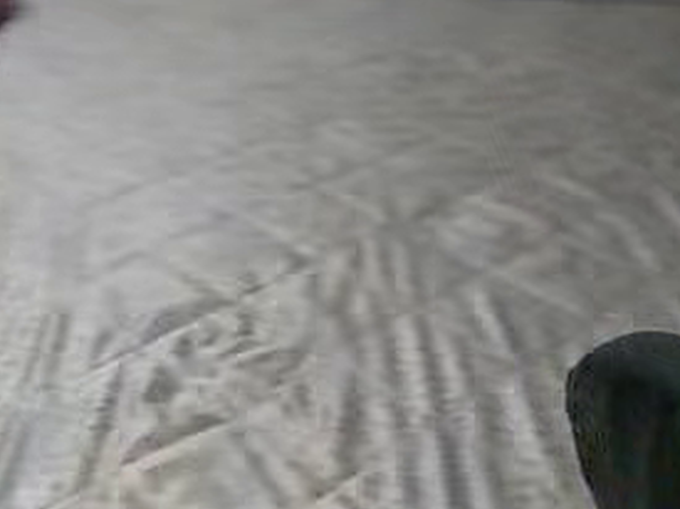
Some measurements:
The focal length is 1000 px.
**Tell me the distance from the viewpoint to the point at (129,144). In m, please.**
0.998

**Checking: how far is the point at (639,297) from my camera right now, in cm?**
84.5

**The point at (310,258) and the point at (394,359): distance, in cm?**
14.3

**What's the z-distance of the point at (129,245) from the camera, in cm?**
83.6

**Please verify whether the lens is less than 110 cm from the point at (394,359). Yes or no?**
yes

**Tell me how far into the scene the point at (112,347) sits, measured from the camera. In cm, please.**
71.9

